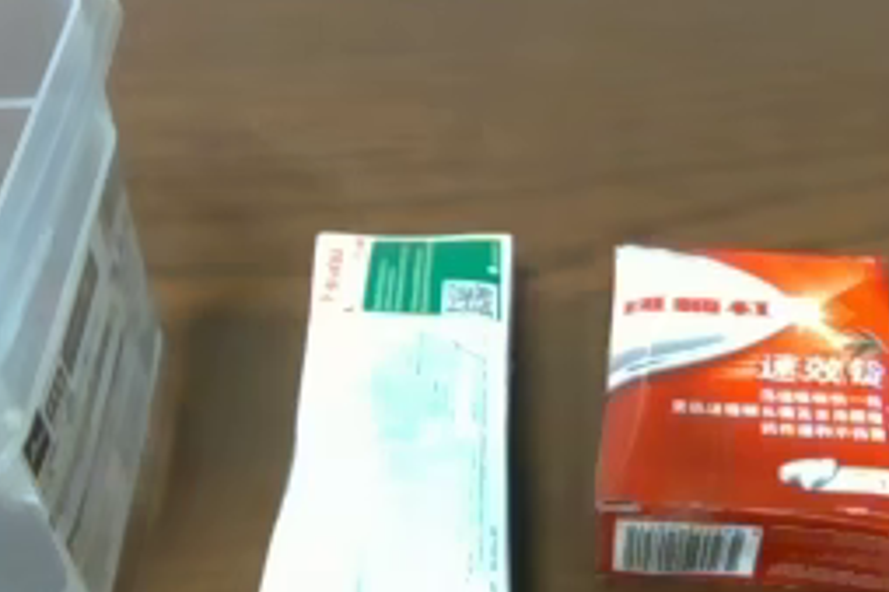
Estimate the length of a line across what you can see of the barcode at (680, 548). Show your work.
Physical span ≈ 3.1 cm
Edges: (614, 546), (757, 551)
Span in the image = √((757 - 614)² + (551 - 546)²) = 143 px
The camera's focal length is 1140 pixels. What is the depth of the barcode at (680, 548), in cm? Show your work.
Distance = focal length · physical span / span in the image = 1140 · 3.1 / 143 = 24.7 cm
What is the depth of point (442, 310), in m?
0.274
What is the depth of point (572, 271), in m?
0.325
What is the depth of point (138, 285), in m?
0.274
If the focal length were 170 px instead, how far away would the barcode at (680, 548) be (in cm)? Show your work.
Distance = focal length · physical span / span in the image = 170 · 3.1 / 143 = 3.7 cm
